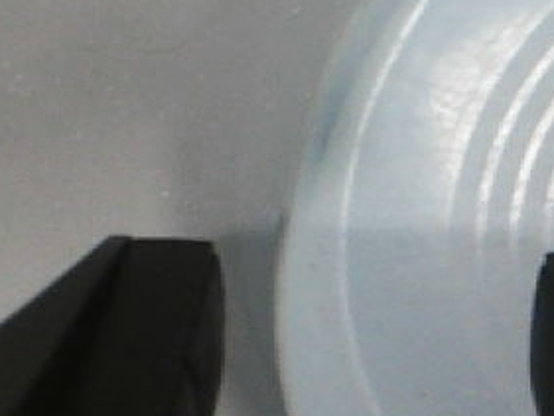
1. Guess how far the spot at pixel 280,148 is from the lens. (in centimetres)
Roughly 16.5 cm.
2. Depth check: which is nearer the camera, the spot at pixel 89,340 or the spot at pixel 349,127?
I'd say the spot at pixel 89,340.
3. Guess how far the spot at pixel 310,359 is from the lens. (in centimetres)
The spot at pixel 310,359 sits about 17.3 cm away.
